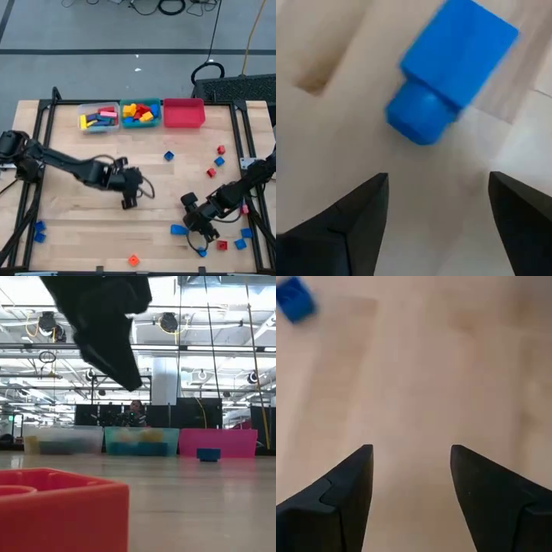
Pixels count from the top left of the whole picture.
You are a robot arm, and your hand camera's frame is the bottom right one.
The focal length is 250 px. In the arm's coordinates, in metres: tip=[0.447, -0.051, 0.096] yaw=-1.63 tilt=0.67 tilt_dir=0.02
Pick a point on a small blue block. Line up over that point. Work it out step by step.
Small blue block: pixel (294, 297)
Going straight down, the gripper lands at: (408, 477)
Error right in the image ≈ -0.104 m
Error up in the image ≈ 0.164 m
Image right, in the arm's axes = (cos(yaw), sin(yaw)) = (cos(-1.63), sin(-1.63)) = (-0.059, -0.998)
Image up, in the arm's axes = (-sin(yaw), cos(yaw)) = (0.998, -0.059)
Move = error right × image right + error up × image up = -0.104 × (-0.059, -0.998) + 0.164 × (0.998, -0.059) = (0.170, 0.094) m
Goal = tip + move = (0.447, -0.051) + (0.170, 0.094) = (0.617, 0.043) m
Distance to move = √(0.170² + 0.094²) = 0.194 m
Lined up to begin with (within 0.02 m)? 0.194 ≥ 0.02, so no
